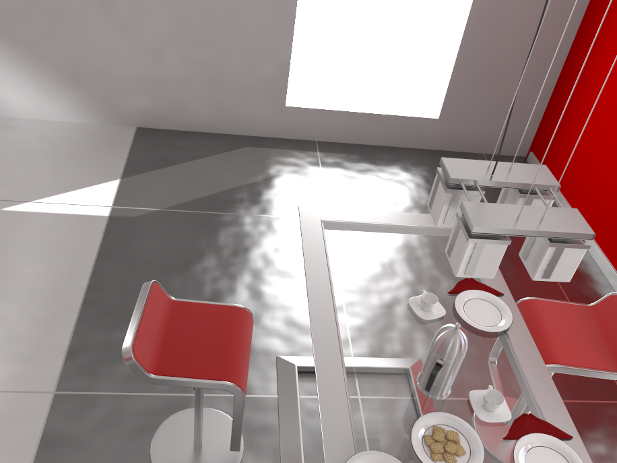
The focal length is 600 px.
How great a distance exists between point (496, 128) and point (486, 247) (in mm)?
4044

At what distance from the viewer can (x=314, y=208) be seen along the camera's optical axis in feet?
8.48

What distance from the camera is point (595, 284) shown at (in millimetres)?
4041

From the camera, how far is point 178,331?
89.9 inches

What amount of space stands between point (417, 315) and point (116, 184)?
2787mm

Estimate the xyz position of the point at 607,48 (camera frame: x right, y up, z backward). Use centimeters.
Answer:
(214, 131, -426)

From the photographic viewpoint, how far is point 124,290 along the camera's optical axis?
3433mm

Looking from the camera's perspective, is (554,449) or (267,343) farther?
(267,343)

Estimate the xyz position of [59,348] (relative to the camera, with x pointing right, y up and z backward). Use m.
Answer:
(-1.27, -0.60, -3.06)

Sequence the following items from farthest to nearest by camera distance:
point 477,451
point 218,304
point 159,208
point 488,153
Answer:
1. point 488,153
2. point 159,208
3. point 218,304
4. point 477,451

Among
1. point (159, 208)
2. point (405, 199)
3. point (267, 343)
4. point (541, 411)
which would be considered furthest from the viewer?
point (405, 199)

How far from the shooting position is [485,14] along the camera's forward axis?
4.52 meters

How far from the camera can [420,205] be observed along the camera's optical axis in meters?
4.51

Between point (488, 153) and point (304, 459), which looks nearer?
point (304, 459)

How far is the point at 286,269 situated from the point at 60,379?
56.7 inches

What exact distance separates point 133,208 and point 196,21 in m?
1.48

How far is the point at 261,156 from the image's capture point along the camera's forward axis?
4.78m

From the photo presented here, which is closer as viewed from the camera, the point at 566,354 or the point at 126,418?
the point at 566,354

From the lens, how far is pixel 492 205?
4.70 ft

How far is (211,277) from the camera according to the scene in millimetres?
3612

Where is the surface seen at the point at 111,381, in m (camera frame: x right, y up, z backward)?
(-0.97, -0.74, -2.94)

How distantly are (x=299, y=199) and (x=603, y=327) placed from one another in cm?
232

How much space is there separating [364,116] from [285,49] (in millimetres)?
871
